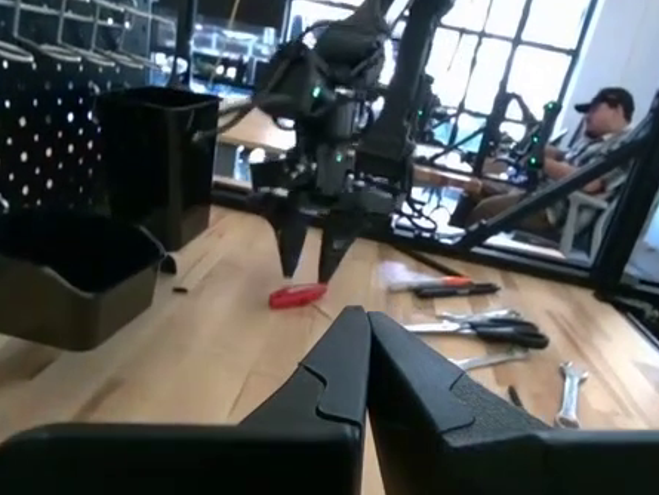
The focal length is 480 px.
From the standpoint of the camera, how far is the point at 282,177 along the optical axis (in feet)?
1.592

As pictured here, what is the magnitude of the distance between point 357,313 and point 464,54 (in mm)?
3494

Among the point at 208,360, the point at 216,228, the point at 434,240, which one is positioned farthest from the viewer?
the point at 434,240

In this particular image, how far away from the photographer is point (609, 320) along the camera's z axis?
590 mm

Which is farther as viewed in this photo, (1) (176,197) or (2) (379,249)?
(2) (379,249)

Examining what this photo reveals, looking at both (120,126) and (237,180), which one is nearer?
(120,126)

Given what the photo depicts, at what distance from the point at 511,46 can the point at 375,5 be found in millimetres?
3059

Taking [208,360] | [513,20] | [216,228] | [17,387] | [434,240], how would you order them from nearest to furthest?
[17,387]
[208,360]
[216,228]
[434,240]
[513,20]

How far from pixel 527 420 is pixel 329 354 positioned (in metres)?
0.031

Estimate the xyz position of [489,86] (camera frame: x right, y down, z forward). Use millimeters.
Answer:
(1078, -1084, 3250)

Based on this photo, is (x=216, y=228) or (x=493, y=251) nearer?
(x=216, y=228)

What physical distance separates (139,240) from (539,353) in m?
0.393

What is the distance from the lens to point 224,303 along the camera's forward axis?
0.457 m

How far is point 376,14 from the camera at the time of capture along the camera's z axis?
1.658ft

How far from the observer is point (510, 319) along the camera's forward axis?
526 millimetres

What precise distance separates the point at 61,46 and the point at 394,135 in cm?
34.1

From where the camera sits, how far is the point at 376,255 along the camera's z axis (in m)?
0.648

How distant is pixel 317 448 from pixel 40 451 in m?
0.020

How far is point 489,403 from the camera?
6.4 cm

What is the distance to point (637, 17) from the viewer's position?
2.977 meters

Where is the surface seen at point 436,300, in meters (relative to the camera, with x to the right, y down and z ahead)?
(0.122, 0.060, 0.554)

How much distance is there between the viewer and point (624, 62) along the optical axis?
304.9 centimetres

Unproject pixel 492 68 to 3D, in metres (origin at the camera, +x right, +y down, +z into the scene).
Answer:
(1.086, -1.192, 3.215)
